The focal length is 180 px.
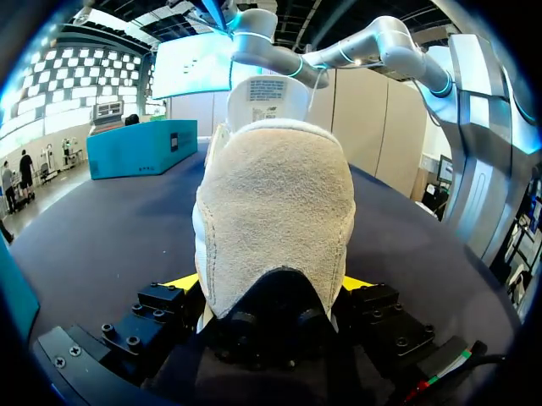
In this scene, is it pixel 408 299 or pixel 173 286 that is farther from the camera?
pixel 408 299

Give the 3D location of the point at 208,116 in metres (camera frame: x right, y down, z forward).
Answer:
(-0.828, -1.236, 2.114)

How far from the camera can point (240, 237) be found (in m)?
0.067

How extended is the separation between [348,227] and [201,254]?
0.215ft

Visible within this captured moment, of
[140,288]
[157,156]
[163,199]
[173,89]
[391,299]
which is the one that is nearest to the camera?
[391,299]

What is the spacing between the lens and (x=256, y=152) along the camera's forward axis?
2.56 inches

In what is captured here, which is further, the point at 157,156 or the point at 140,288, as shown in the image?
the point at 157,156

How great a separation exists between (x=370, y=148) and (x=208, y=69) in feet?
7.120

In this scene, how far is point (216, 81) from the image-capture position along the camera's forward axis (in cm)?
123.2

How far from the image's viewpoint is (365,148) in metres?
2.095

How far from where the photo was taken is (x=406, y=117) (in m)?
1.795

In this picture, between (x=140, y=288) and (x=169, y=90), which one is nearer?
(x=140, y=288)

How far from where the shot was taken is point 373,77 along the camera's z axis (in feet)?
5.347

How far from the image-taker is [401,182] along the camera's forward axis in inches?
88.90

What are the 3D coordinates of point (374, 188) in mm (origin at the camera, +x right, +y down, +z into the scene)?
(276, -50, 411)

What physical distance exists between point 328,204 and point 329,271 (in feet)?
0.093

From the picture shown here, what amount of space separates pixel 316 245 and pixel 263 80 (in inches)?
4.93

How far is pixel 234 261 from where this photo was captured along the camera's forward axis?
0.067m

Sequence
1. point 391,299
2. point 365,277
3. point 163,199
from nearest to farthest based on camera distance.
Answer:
point 391,299
point 365,277
point 163,199

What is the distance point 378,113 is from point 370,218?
2.437 m

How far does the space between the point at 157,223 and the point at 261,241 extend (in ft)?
0.659

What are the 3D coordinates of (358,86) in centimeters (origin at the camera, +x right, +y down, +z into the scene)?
(115.1, -156.0, 171.9)

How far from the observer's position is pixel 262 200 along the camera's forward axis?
0.219 ft
